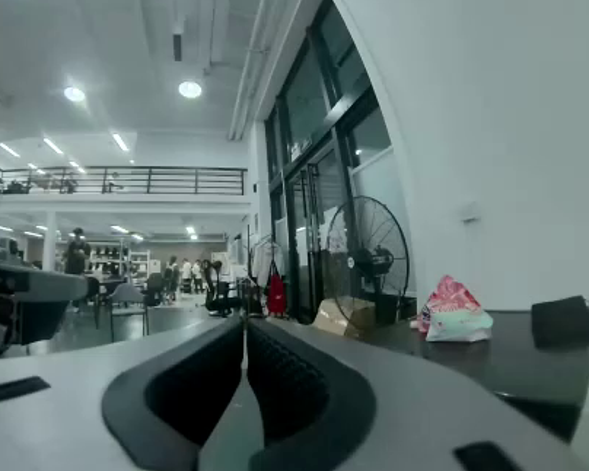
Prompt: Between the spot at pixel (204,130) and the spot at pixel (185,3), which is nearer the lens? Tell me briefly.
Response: Going with the spot at pixel (185,3).

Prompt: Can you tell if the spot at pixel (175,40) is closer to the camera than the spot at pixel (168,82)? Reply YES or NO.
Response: YES

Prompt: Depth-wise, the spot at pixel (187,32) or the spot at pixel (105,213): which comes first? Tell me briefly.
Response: The nearer one is the spot at pixel (187,32).

